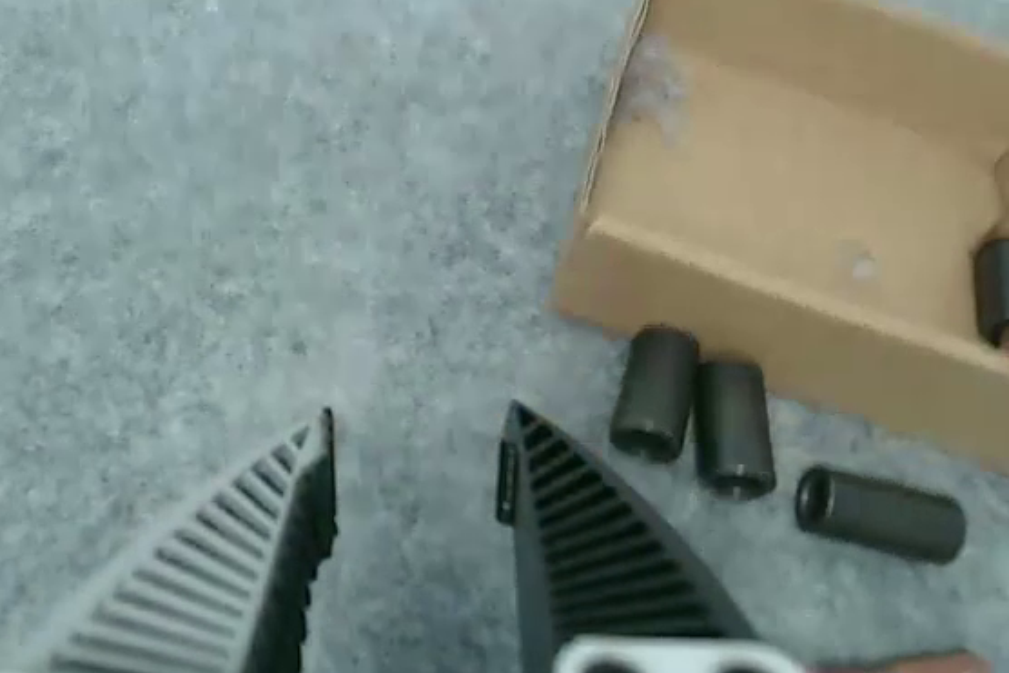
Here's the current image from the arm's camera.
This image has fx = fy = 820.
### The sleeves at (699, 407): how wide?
0.017 m

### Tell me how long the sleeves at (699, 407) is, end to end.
0.034 m

